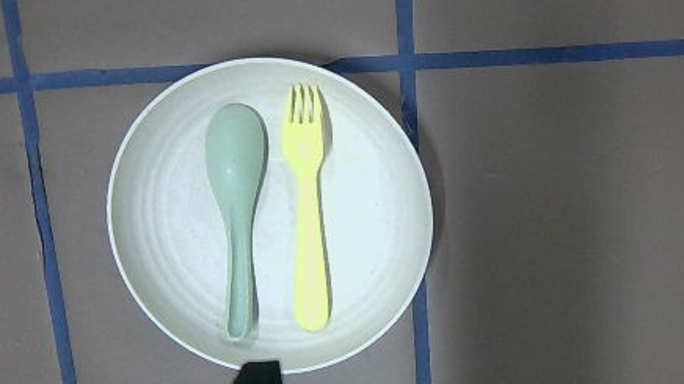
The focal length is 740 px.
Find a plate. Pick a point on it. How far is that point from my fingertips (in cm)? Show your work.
Where the fingertips would meet: at (501, 377), depth: about 15.9 cm
Plate: at (366, 218), depth: about 47.5 cm
Ahead = object depth - fingertip depth = 47.5 - 15.9 = 31.6 cm
Right of the fingertips: about -6.5 cm
Down from the fingertips: about -2.6 cm
Straight-line distance = sqrt(ahead^2 + right^2 + down^2) = sqrt(31.6^2 + (-6.5)^2 + (-2.6)^2) = 32.4 cm
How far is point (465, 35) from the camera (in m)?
0.45
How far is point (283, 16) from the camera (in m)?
0.45
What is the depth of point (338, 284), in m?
0.49
